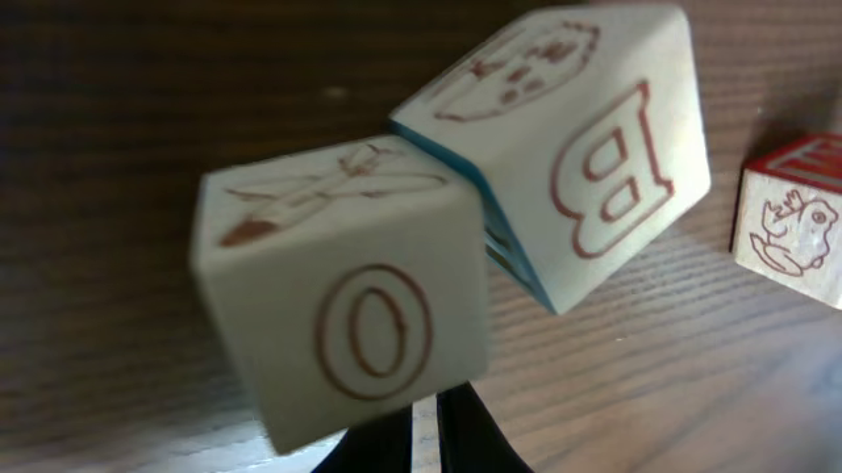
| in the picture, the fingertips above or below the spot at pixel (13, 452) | above |
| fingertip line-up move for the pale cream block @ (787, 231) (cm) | right 9.3 and up 2.6 |
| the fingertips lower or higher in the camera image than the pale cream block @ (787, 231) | lower |
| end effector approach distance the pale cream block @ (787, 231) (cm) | 2.7 |
